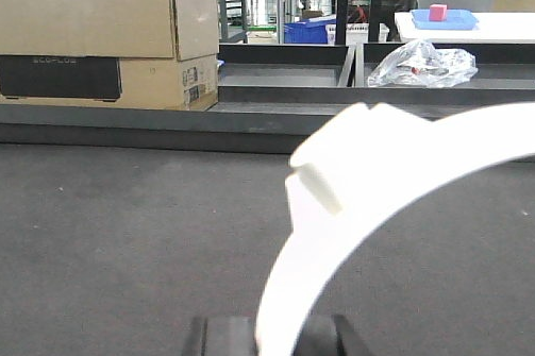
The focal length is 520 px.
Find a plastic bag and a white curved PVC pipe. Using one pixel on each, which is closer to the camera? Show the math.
Plastic bag: at (415, 64), depth ≈ 156.5 cm
White curved PVC pipe: at (358, 173), depth ≈ 10.1 cm
Compare the depths: 10.1 < 156.5
Closer to the camera: white curved PVC pipe
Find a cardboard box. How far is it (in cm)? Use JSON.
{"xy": [70, 40], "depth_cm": 93.5}
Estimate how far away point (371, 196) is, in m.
0.10
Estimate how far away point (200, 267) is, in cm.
65.7
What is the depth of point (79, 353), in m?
0.53
